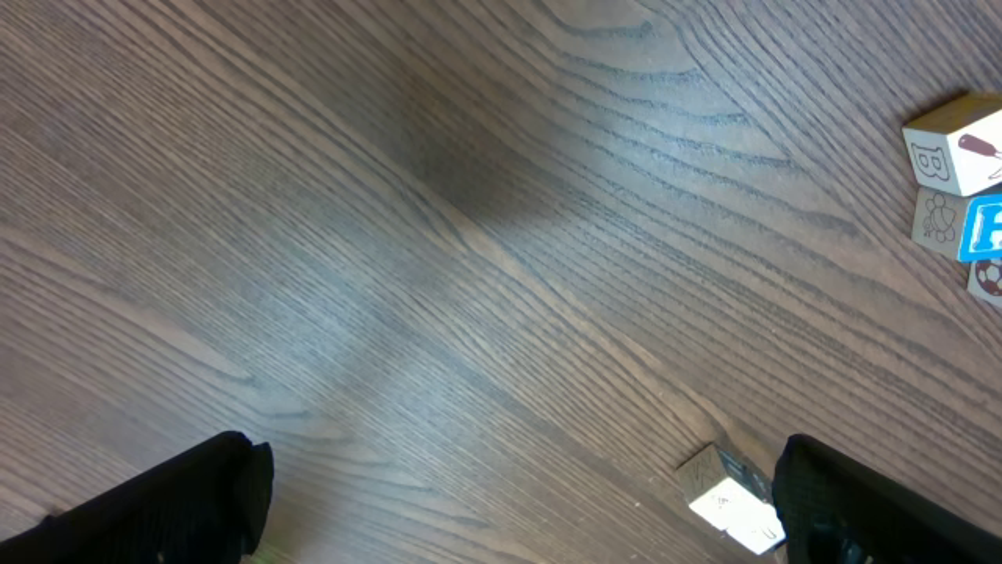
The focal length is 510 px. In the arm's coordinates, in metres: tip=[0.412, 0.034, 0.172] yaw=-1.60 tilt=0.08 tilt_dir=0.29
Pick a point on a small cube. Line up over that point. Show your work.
Small cube: at (955, 135)
Where the gripper would land: (510, 219)
Error right in the image: about 0.181 m
Error up in the image: about 0.048 m
Image right, in the arm's axes = (cos(yaw), sin(yaw)) = (cos(-1.60), sin(-1.60)) = (-0.029, -1.000)
Image up, in the arm's axes = (-sin(yaw), cos(yaw)) = (1.000, -0.029)
Move = error right * image right + error up * image up = 0.181 * (-0.029, -1.000) + 0.048 * (1.000, -0.029) = (0.043, -0.182) m
Target = tip + move = (0.412, 0.034) + (0.043, -0.182) = (0.455, -0.148) m
Distance to move = sqrt(0.043^2 + (-0.182)^2) = 0.187 m
Lined up before moving (within 0.02 m)? 0.187 >= 0.02, so no
